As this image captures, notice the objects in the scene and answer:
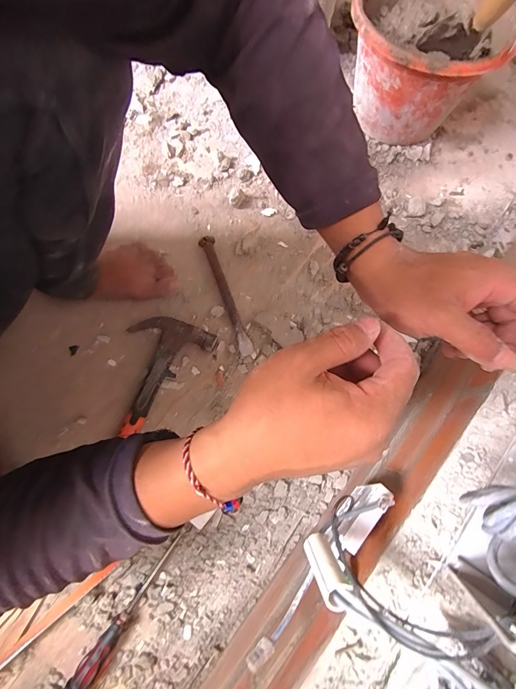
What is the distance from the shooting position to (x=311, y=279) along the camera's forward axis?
560mm

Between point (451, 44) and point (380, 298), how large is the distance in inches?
18.39

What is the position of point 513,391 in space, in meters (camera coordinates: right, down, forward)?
(0.242, 0.045, 0.320)

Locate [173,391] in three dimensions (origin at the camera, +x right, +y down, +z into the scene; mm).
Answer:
(-129, 71, 513)

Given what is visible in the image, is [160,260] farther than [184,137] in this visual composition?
No

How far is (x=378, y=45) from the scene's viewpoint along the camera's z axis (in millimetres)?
465

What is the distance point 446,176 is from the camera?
614 millimetres

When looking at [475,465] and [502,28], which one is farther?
[502,28]

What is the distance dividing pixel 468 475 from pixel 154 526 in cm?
26.4

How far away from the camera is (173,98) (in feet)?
2.108

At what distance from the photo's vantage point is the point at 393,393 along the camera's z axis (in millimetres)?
180

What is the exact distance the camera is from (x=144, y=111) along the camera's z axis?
0.635 m

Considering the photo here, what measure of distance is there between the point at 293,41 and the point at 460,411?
35.0 centimetres

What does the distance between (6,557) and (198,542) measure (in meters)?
0.300

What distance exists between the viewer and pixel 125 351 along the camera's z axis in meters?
0.527

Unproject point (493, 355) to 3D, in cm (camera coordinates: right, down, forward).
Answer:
(15.1, 0.7, 21.7)

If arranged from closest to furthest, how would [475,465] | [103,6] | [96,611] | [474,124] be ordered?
[103,6] < [475,465] < [96,611] < [474,124]

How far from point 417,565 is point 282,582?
0.716ft

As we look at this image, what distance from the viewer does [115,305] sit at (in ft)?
1.795

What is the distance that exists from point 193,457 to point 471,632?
24.9cm

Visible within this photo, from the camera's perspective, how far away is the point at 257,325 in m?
0.540

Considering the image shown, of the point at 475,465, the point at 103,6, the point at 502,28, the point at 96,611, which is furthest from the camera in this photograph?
the point at 502,28

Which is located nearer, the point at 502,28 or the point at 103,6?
the point at 103,6
